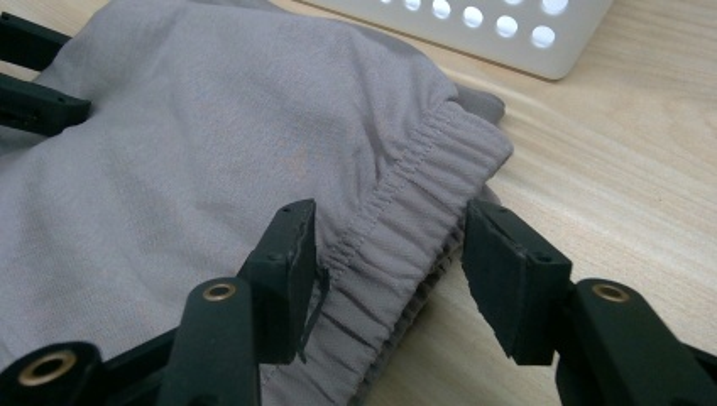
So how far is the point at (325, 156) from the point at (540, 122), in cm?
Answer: 10 centimeters.
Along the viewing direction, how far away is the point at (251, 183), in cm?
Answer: 12 centimeters.
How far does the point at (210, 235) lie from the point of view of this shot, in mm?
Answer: 122 millimeters.
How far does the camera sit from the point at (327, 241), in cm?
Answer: 10 centimeters.
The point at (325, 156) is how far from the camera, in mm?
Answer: 116 millimeters.
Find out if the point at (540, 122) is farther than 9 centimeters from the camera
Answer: Yep.
